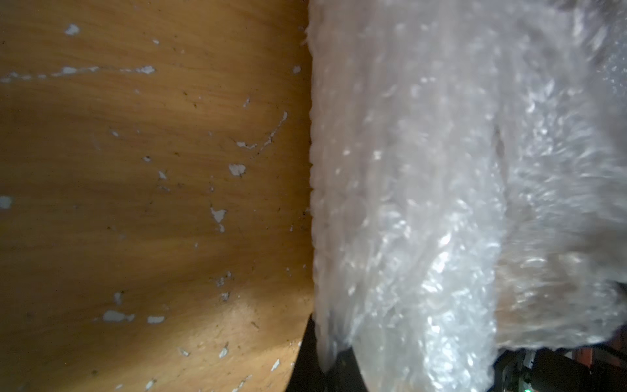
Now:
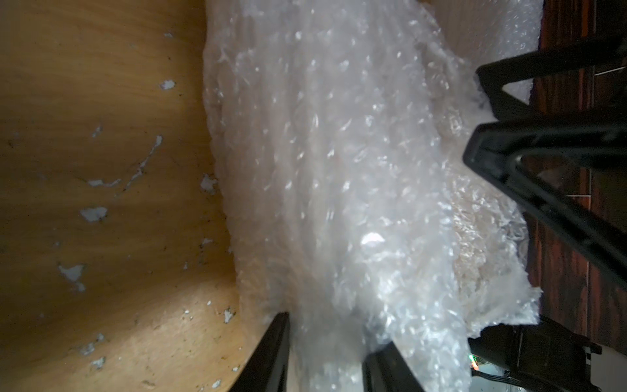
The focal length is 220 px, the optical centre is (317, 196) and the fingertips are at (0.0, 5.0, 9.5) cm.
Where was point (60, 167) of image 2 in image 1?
[221, 127]
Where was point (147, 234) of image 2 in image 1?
[268, 194]
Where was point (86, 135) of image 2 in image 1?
[239, 105]
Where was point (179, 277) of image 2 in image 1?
[285, 237]
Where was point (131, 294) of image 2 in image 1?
[252, 243]
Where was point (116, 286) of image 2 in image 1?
[243, 234]
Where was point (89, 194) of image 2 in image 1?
[236, 153]
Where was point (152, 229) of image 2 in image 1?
[272, 190]
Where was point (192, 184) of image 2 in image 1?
[303, 157]
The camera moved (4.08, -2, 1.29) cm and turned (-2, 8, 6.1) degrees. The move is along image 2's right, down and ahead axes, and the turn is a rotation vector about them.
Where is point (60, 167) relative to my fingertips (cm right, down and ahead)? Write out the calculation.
In image 1: (221, 127)
Lens distortion: small
Without the rotation = (221, 127) rotated by (2, -8, -6.1) degrees = (172, 126)
Shift in x = 172 - 60 = 112 px
Pixels from centre = 172 - 317 = -145 px
Depth = (focal length * move right - pixels from centre * move ahead) / shift = (220 * 4.08 - (-145) * 1.29) / 112 = (897.6 - (-187.05)) / 112 = 1084.65 / 112 = 9.7 cm
Right of the camera = (x - centre x) * depth / focal length = (60 - 317) * 9.7 / 220 = -11.3 cm
Down from the camera = (y - centre y) * depth / focal length = (167 - 196) * 9.7 / 220 = -1.3 cm
From the fingertips = (right, down, depth) - fingertips = (-11.3, -1.3, 9.7) - (0.0, 5.0, 9.5) = (-11.3, -6.3, 0.2) cm
Between the fingers? no
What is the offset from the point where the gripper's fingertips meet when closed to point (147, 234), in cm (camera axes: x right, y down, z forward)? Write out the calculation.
In image 1: (268, 194)
Lens distortion: small
Without the rotation = (268, 194) rotated by (2, -8, -6.1) degrees = (234, 193)
Shift in x = 234 - 147 = 87 px
Pixels from centre = 234 - 317 = -83 px
Depth = (focal length * move right - pixels from centre * move ahead) / shift = (220 * 4.08 - (-83) * 1.29) / 87 = (897.6 - (-107.07)) / 87 = 1004.67 / 87 = 11.5 cm
Right of the camera = (x - centre x) * depth / focal length = (147 - 317) * 11.5 / 220 = -8.9 cm
Down from the camera = (y - centre y) * depth / focal length = (234 - 196) * 11.5 / 220 = 2.0 cm
From the fingertips = (right, down, depth) - fingertips = (-8.9, 2.0, 11.5) - (0.0, 5.0, 9.5) = (-8.9, -3.0, 2.0) cm
Between the fingers? no
